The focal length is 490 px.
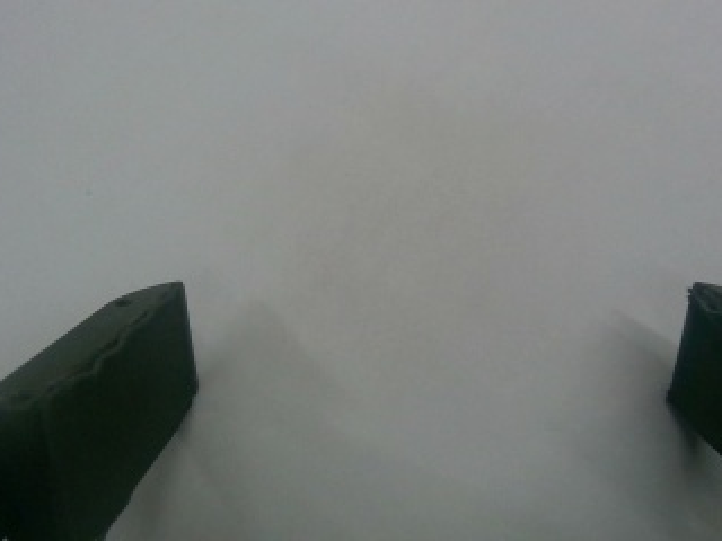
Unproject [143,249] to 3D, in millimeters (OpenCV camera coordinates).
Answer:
(-50, -5, 115)

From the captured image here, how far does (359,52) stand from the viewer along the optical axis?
13.6cm

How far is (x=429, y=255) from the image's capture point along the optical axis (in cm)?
11.0

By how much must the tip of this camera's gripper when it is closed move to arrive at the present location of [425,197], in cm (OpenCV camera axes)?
(0.0, -2.4, 0.5)

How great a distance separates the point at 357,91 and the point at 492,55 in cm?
4.1

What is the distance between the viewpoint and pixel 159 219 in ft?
0.388

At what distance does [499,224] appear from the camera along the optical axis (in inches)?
4.43

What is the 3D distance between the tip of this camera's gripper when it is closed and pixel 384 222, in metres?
0.020

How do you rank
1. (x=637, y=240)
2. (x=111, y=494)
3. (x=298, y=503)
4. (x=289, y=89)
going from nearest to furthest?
(x=111, y=494) → (x=298, y=503) → (x=637, y=240) → (x=289, y=89)

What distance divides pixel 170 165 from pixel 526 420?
4.02 inches

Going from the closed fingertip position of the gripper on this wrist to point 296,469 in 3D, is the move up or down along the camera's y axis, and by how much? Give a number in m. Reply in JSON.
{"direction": "down", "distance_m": 0.030}

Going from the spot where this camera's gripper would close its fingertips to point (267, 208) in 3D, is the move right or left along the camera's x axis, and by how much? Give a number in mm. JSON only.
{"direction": "left", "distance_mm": 37}

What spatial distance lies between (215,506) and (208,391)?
21mm

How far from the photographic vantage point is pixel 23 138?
0.130 metres

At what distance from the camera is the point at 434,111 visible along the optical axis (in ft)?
0.420

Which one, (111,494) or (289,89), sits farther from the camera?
(289,89)

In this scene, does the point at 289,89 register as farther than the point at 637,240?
Yes

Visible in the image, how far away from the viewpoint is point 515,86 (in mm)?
131

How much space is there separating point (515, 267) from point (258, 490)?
6.9 cm

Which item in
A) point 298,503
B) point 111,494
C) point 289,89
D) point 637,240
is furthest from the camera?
point 289,89

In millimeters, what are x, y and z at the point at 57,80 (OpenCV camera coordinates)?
(-84, -53, 140)

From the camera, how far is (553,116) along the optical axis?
0.126 meters

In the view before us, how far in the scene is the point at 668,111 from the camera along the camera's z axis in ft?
0.409

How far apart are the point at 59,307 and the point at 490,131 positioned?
109 mm

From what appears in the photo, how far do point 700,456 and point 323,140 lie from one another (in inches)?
4.21

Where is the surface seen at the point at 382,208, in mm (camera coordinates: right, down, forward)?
(5, -15, 116)
